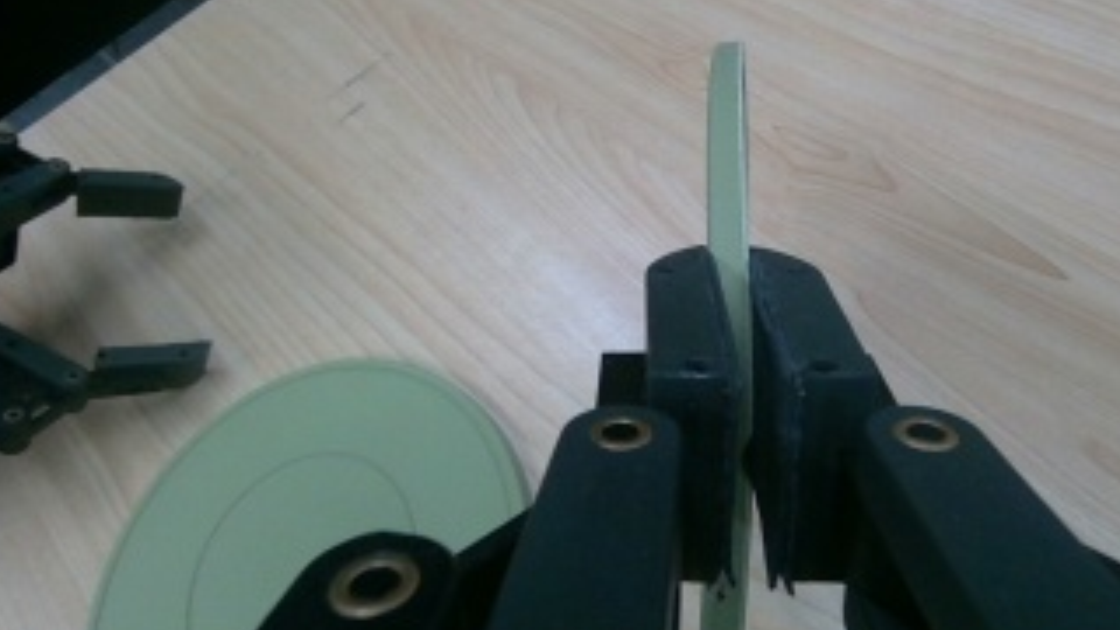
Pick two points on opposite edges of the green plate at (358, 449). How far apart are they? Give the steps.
Real size ~ 15.0 cm
Edge pixels: (96, 616), (478, 403)
Apparent size = sqrt((478 - 96)**2 + (616 - 403)**2) = 437 px
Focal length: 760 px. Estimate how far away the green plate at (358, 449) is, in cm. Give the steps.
Depth = focal length * real size / apparent size = 760 * 15.0 / 437 = 26.1 cm
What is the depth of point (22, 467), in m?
0.315
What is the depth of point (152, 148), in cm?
40.7
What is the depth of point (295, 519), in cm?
26.7
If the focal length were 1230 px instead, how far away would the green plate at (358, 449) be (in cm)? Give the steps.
Depth = focal length * real size / apparent size = 1230 * 15.0 / 437 = 42.2 cm
